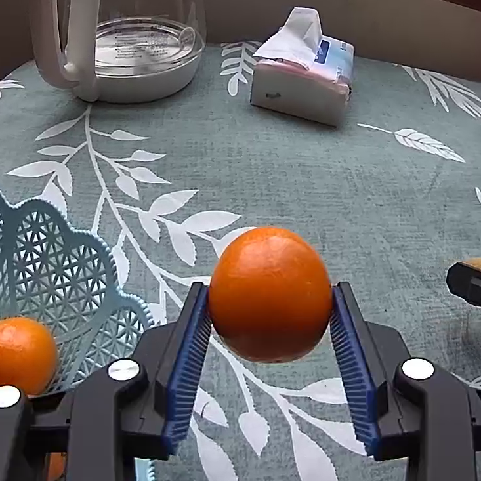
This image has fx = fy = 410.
From this photo, how wide is the orange seen at (270, 295)? (in millimetres) A rough figure will do.
=> 35 mm
How far does the orange seen at (270, 295) lie from the point of view of this shot? (in millimetres) A rough figure will do.
=> 105 mm
